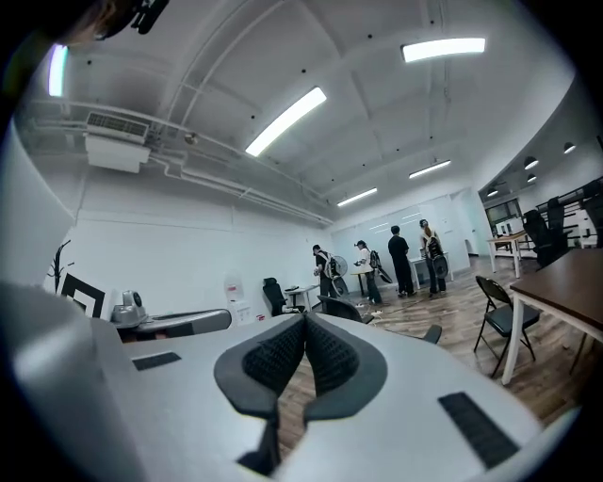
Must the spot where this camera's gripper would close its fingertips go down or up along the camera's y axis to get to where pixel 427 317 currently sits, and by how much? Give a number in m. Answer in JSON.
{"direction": "down", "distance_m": 1.239}

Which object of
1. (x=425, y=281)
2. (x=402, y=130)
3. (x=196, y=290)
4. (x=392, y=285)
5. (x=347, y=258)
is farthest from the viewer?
(x=347, y=258)

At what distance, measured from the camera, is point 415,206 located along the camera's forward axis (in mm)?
4491

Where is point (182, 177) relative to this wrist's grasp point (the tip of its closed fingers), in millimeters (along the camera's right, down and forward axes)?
(-1990, -1185, 1746)

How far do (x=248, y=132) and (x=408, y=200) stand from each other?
5679 millimetres

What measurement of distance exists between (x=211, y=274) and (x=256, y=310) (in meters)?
1.219

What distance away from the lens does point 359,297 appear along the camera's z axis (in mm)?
4554

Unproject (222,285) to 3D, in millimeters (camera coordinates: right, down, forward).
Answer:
(-1507, 768, 2477)

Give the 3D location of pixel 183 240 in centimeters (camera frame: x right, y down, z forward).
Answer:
(-208.1, -8.4, 209.6)

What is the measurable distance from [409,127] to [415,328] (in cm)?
479.6

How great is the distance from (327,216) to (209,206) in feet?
16.078

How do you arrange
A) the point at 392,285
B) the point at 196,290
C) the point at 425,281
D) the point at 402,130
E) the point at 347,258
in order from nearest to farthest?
the point at 196,290, the point at 402,130, the point at 425,281, the point at 392,285, the point at 347,258

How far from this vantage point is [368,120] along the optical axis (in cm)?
264.4

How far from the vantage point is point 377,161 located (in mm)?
4176

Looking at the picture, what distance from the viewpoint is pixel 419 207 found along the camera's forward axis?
4.409m

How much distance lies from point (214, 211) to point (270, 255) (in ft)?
5.637

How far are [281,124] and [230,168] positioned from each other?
2.120 meters

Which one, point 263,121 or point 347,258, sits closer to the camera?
point 263,121

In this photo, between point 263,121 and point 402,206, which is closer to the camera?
point 263,121

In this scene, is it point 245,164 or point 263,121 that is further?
point 245,164

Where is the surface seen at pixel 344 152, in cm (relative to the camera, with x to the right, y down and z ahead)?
(123.1, -274.1, 370.3)

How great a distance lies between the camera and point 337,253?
6246mm

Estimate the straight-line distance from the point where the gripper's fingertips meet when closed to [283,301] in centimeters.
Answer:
319.6

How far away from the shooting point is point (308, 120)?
2554 millimetres

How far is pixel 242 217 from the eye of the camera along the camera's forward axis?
3.294 m

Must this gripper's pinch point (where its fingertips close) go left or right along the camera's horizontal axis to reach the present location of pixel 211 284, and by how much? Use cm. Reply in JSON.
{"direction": "left", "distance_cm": 163.6}

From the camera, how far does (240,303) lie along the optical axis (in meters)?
2.342
